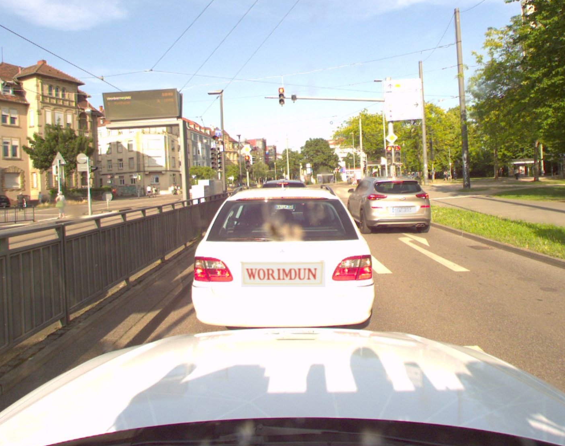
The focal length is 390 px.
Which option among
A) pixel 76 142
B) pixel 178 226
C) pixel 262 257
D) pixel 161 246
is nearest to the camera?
pixel 262 257

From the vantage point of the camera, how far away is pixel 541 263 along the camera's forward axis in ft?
22.9

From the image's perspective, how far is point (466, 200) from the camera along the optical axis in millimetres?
19857

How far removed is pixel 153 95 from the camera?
328 inches

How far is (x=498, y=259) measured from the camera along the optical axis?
735cm

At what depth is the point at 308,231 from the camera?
343 centimetres

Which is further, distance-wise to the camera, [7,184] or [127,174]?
[127,174]

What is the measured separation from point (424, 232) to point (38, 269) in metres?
9.78

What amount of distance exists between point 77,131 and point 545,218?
179 ft

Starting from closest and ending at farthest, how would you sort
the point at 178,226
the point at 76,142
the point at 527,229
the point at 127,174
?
1. the point at 178,226
2. the point at 527,229
3. the point at 76,142
4. the point at 127,174

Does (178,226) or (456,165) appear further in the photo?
(456,165)

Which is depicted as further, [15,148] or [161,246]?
[15,148]

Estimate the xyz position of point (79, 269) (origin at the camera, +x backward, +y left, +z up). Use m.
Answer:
(-4.09, 2.09, -0.45)

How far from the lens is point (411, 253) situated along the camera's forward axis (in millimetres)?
8045

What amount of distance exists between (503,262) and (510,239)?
202 cm

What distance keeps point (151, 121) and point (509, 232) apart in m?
8.87

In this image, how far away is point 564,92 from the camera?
14599 mm

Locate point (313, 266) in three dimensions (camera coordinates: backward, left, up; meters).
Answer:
(-3.47, -0.27, -0.36)

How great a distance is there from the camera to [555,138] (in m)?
16.2

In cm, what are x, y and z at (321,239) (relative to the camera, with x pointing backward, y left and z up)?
(-344, -33, -13)

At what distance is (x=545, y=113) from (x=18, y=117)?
5324 cm

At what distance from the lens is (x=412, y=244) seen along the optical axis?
9197 millimetres

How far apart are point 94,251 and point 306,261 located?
2454 millimetres
